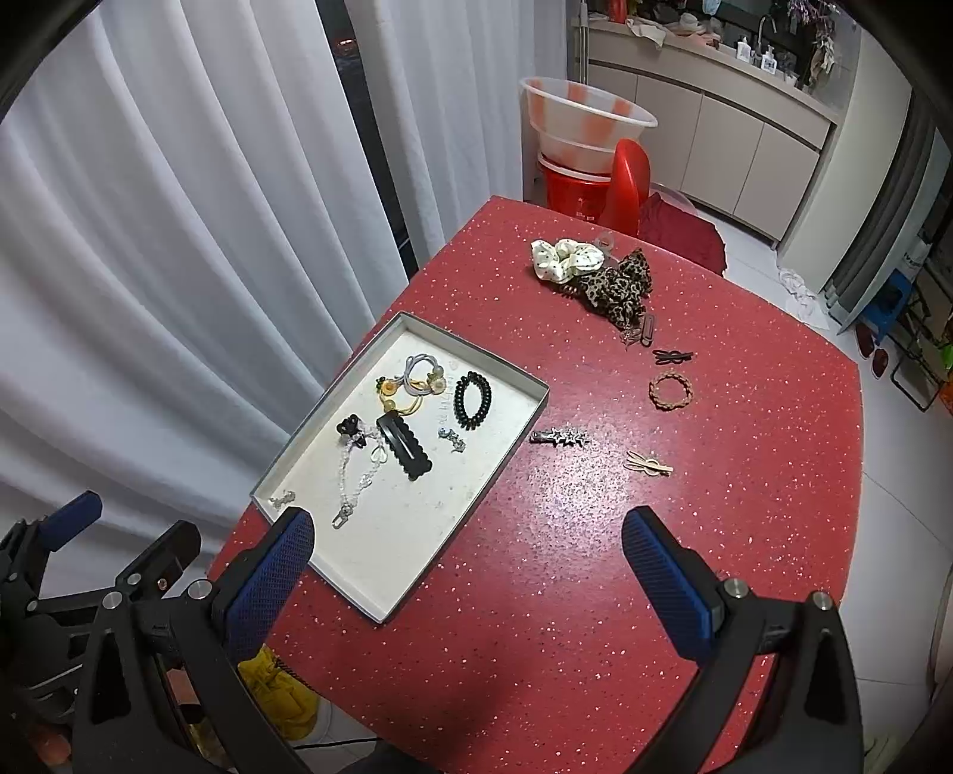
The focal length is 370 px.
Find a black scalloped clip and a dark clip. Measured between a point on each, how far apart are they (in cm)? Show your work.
Black scalloped clip: at (404, 444), depth ≈ 38.8 cm
Dark clip: at (674, 355), depth ≈ 40.4 cm
Difference in the image plane ≈ 34.4 cm
Depth difference = 40.4 - 38.8 = 1.6 cm
Distance = √(difference in the image plane² + depth difference²) = √(34.4² + 1.6²) = 34.4 cm
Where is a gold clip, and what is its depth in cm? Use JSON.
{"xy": [647, 464], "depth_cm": 35.3}
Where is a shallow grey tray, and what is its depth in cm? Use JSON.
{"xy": [382, 613], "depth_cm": 31.2}
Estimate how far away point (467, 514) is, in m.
0.336
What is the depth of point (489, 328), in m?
0.456
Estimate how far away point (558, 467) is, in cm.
36.8
